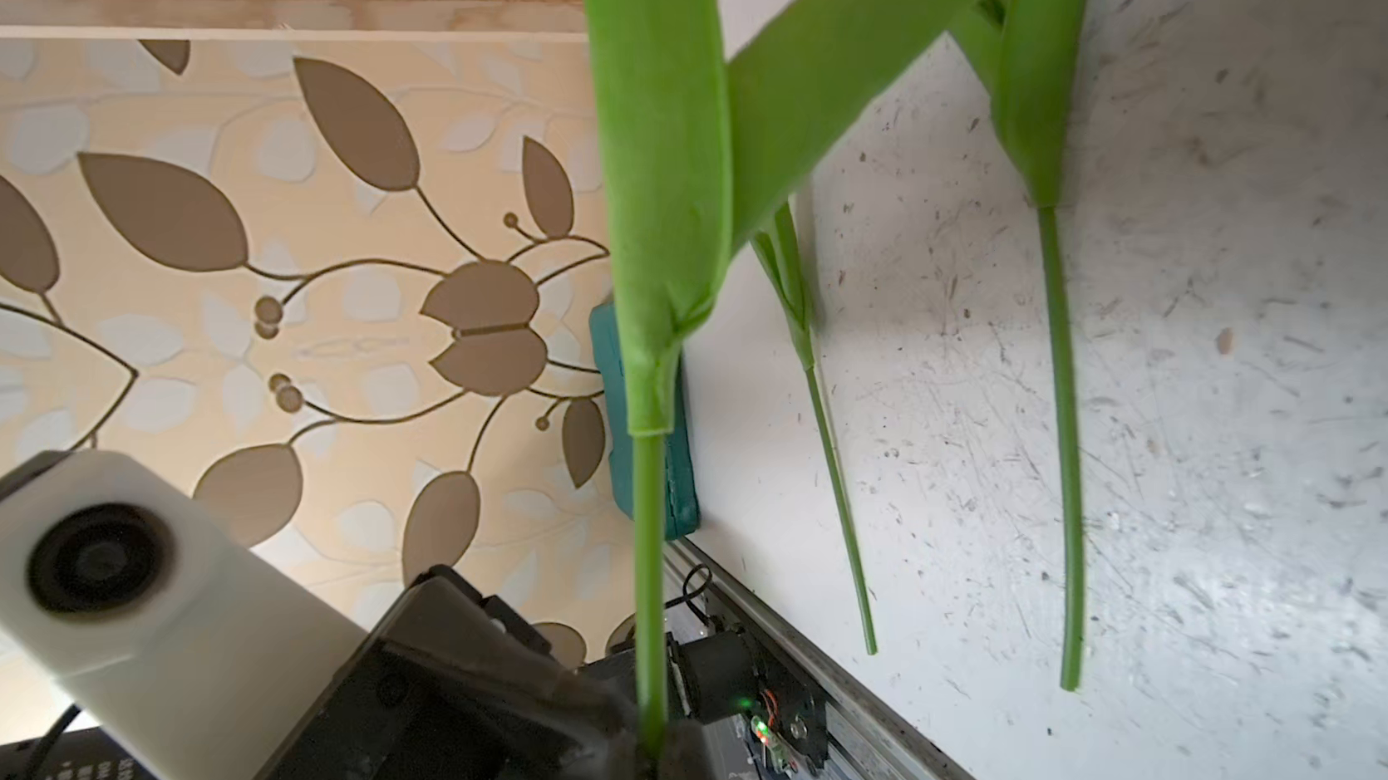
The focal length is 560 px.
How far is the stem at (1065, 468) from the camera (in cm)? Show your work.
Real size ≈ 16.2 cm
Edges: (1052, 208), (1076, 688)
Size in the image = √((1076 - 1052)² + (688 - 208)²) = 481 px
Distance from the camera = focal length × real size / size in the image = 560 × 16.2 / 481 = 18.9 cm
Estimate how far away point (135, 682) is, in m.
0.120
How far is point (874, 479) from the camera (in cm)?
30.0
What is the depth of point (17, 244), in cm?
54.4
